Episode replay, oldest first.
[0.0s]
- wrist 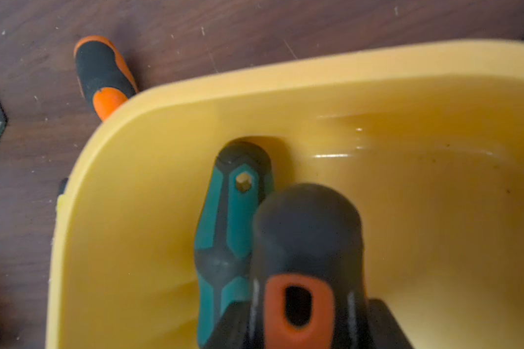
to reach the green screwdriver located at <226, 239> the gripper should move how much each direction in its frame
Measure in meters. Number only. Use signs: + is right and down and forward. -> (-0.028, -0.005, 0.025)
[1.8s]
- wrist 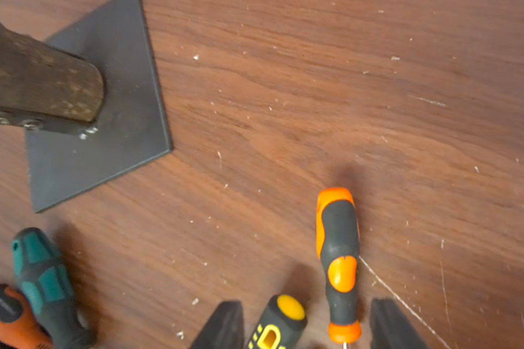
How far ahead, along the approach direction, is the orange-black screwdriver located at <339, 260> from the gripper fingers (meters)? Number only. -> 0.076
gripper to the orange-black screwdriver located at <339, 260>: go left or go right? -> right
